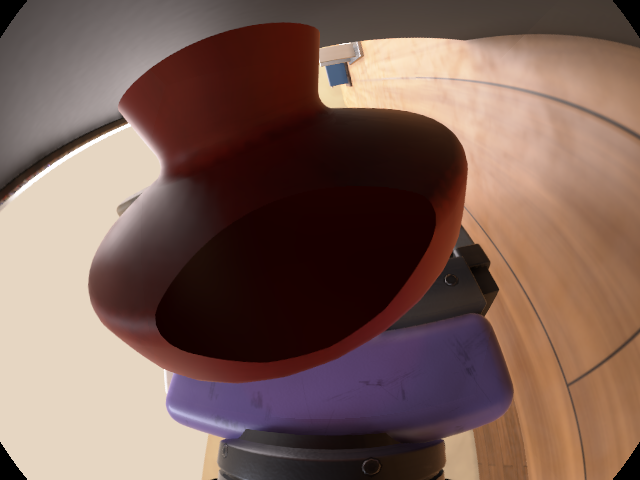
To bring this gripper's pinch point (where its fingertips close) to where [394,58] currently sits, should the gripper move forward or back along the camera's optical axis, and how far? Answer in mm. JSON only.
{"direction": "forward", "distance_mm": 143}

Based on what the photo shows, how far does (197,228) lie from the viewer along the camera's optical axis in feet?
0.063

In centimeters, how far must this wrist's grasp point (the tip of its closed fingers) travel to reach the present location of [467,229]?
17.9

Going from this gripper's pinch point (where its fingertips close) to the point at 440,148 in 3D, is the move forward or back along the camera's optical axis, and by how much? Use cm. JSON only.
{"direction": "back", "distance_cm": 12.8}

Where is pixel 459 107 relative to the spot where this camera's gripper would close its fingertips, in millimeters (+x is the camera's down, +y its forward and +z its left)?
(-110, 21, -133)

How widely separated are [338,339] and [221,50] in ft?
0.123

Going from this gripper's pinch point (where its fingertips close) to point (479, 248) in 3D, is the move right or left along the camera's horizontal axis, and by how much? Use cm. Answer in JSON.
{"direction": "right", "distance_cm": 5.3}

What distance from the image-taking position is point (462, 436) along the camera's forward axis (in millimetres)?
1160

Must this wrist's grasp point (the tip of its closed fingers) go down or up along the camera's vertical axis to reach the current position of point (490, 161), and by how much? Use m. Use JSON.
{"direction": "up", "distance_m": 0.045}

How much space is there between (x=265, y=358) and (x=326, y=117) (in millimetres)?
36

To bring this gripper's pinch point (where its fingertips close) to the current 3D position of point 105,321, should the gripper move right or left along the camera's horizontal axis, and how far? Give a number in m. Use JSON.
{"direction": "left", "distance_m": 0.031}

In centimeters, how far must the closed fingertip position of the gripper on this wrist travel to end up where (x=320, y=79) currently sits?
301.9

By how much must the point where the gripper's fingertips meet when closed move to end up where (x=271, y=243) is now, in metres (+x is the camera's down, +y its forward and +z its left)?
(0.024, -0.109, 0.016)

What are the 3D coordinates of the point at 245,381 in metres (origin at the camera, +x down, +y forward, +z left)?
(0.014, 0.019, 0.008)

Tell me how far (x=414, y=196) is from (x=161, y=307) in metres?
0.055

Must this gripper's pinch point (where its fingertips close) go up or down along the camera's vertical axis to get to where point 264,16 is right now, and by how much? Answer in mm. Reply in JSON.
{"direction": "up", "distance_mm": 52}

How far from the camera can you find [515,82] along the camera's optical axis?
85 millimetres

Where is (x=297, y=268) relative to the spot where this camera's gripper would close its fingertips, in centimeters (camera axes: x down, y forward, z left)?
(2.8, -11.6, 1.1)

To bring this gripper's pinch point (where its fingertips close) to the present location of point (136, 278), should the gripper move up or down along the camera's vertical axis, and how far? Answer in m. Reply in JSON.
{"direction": "down", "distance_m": 0.027}

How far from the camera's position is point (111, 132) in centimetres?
8.3
